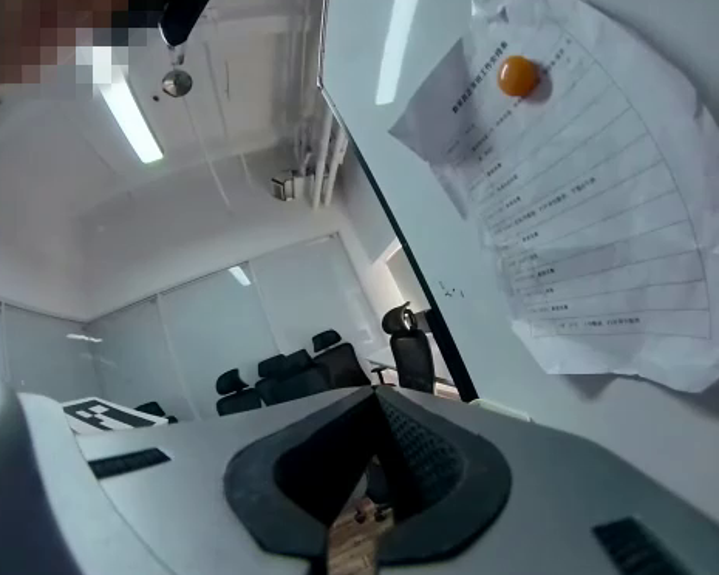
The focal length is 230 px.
Camera-to-pixel (405, 261) range?
Answer:
The estimated depth of pixel (405, 261) from the camera is 8.4 feet.
Could you estimate how much farther pixel (207, 251) is from the camera than pixel (477, 159)?
Answer:
The difference in camera distance, pixel (207, 251) minus pixel (477, 159), is 7.6 feet.
In terms of depth, which comes first from the camera: pixel (543, 265) or pixel (399, 251)?
Answer:
Of pixel (543, 265) and pixel (399, 251), nearest the camera position is pixel (543, 265).
distance camera pixel (345, 218)
Answer:
From the viewpoint of this photo, pixel (345, 218) is 10.0 feet away.
Give the depth of pixel (368, 150) relative to the camera.
Answer:
From the lens, pixel (368, 150) is about 1.2 feet away.
